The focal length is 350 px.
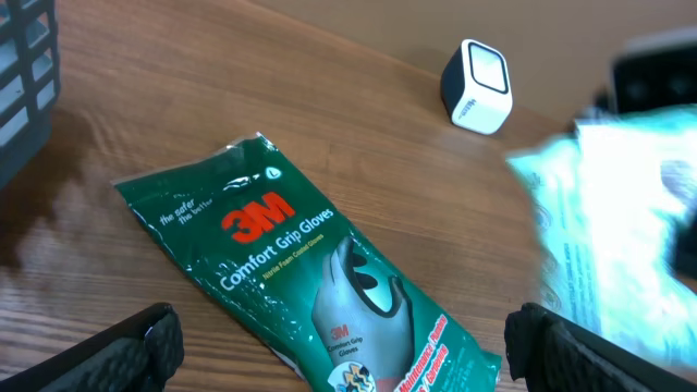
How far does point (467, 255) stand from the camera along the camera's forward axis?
366 millimetres

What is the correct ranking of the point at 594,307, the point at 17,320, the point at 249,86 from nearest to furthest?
the point at 594,307, the point at 17,320, the point at 249,86

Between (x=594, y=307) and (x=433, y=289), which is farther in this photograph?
(x=433, y=289)

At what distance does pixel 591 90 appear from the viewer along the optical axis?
684 mm

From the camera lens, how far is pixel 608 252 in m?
0.137

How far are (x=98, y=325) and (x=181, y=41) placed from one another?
32.9 centimetres

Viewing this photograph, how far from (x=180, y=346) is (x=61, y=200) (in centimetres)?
21.0

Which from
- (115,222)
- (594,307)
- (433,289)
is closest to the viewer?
(594,307)

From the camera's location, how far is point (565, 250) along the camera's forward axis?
0.144m

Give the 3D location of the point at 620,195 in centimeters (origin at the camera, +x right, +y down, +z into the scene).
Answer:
(10.7, -0.1, 13.8)

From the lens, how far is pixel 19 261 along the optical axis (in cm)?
20.8

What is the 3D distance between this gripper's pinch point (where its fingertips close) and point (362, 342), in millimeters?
154

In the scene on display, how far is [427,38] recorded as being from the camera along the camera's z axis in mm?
596

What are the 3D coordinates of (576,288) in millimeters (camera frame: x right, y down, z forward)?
(92, 37, 141)

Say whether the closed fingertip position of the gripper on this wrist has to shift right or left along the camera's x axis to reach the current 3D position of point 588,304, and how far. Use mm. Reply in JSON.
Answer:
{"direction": "right", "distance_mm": 93}

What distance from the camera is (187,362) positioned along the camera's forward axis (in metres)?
0.210

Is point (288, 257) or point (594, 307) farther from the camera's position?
point (288, 257)

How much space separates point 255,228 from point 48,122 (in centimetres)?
17.0

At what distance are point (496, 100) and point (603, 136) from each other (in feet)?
1.322

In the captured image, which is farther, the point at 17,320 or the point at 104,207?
the point at 104,207

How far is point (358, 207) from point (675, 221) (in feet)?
0.798

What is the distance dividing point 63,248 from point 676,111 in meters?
0.368

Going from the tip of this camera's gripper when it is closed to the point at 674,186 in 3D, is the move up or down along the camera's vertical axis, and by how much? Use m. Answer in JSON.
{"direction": "up", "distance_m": 0.038}

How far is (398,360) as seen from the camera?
0.777 feet

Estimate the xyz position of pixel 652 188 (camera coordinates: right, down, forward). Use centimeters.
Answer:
(11.8, -0.3, 13.6)

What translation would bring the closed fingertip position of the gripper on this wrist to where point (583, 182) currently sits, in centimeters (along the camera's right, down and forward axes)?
(9.6, -4.0, 4.7)

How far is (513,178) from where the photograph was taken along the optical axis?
0.509 m
